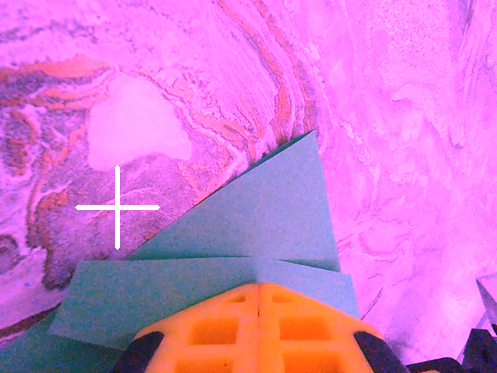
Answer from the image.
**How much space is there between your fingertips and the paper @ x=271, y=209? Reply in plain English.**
I'd put it at 3.0 cm.

